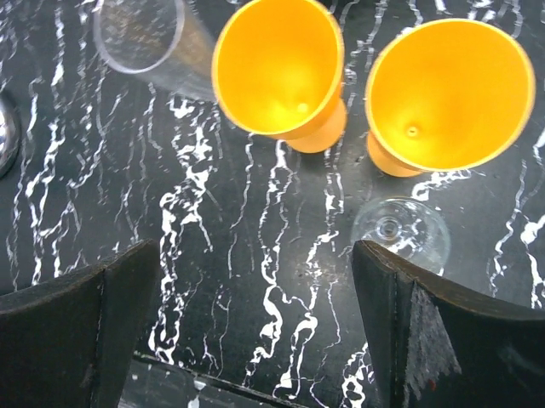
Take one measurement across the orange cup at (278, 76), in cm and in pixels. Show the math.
Real size ≈ 8.0 cm
Endpoints: (212, 76), (341, 76)
Size in the image = 341 − 212 = 129 px
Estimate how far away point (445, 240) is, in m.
0.334
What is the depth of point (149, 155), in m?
0.412
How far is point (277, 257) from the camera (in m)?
0.379
